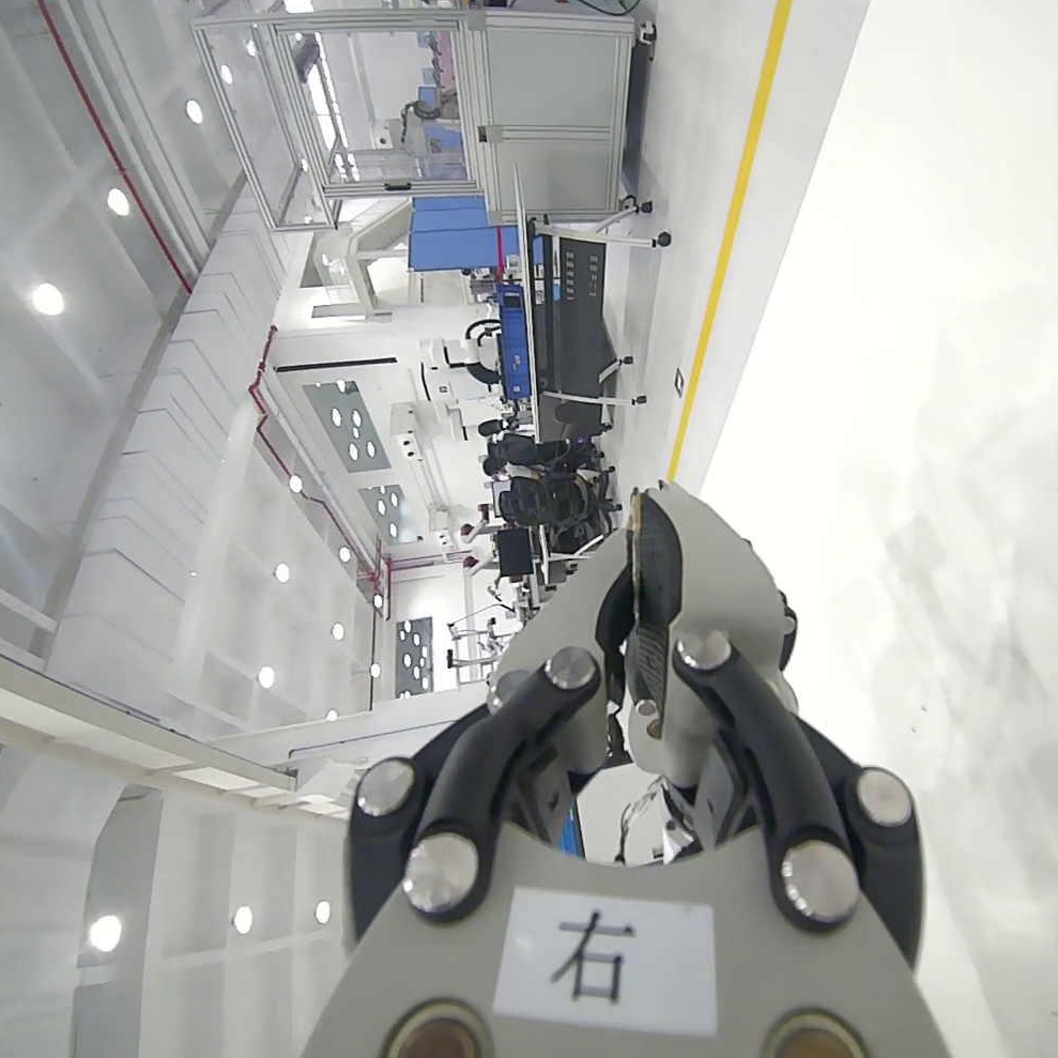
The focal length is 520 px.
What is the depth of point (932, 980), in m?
0.38
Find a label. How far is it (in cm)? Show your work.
Position in the image: (583, 959)
Opposite edges: (503, 951), (714, 972)
Size in the image = √((714 - 503)² + (972 - 951)²) = 212 px
Real size ≈ 2.2 cm
Depth = focal length · real size / size in the image = 520 · 2.2 / 212 = 5.4 cm
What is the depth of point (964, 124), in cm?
24.6
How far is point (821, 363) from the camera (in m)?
0.39
